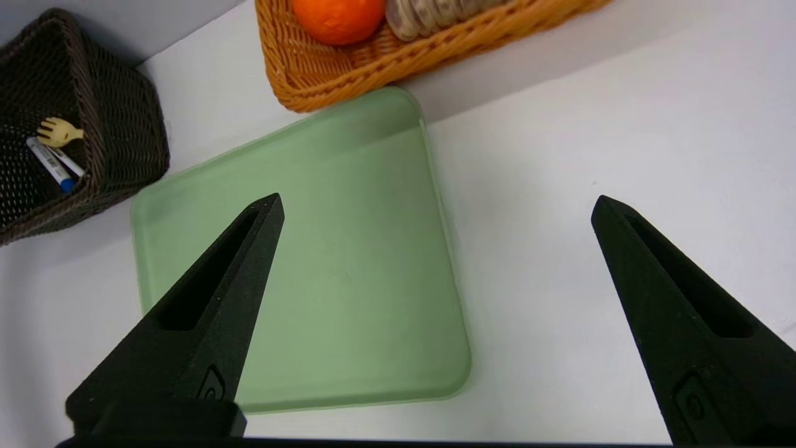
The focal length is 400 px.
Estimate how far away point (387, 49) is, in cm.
35.6
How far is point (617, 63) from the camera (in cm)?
29.5
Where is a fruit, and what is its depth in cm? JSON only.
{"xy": [341, 22], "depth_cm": 30.7}
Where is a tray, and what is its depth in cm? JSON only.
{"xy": [360, 336], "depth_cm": 36.6}
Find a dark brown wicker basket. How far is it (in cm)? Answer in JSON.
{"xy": [89, 83], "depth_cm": 39.1}
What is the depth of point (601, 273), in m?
0.292
